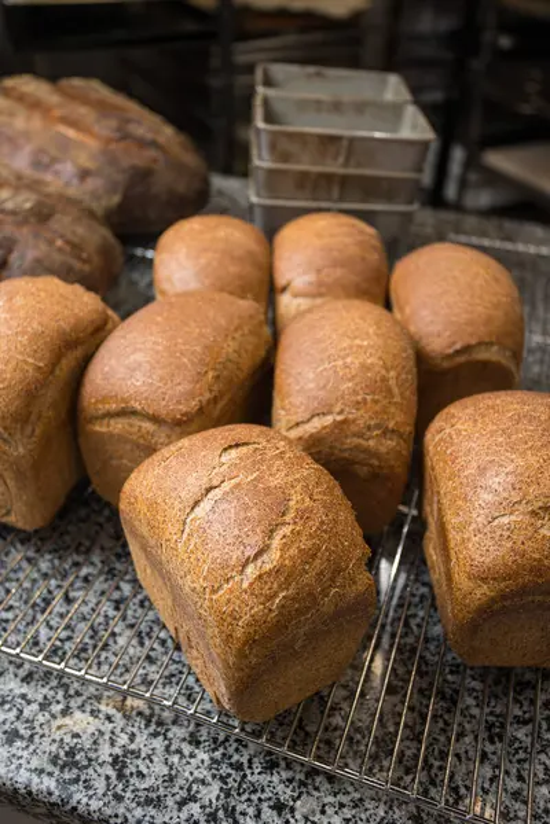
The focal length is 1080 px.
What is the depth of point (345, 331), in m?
0.778
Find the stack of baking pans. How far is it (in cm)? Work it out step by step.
Pixel: (336, 146)
Opposite edges: (253, 124), (421, 169)
Size in pixels = sqrt((421 - 253)**2 + (169 - 124)**2) = 174 px
Physical size ~ 16.6 cm
Distance from the camera = focal length * physical size / size in pixels = 1080 * 16.6 / 174 = 103.0 cm
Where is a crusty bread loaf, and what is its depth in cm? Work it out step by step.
Pixel: (250, 566)
Opposite edges: (190, 437), (311, 692)
Size in pixels = sqrt((311 - 190)**2 + (692 - 437)**2) = 282 px
Physical size ~ 17.4 cm
Distance from the camera = focal length * physical size / size in pixels = 1080 * 17.4 / 282 = 66.6 cm
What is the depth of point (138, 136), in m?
1.119
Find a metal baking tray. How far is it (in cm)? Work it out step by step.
Pixel: (341, 132)
Opposite edges: (255, 124), (431, 142)
Size in pixels = sqrt((431 - 255)**2 + (142 - 124)**2) = 177 px
Physical size ~ 16.7 cm
Distance from the camera = focal length * physical size / size in pixels = 1080 * 16.7 / 177 = 101.9 cm
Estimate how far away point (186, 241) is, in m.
0.914
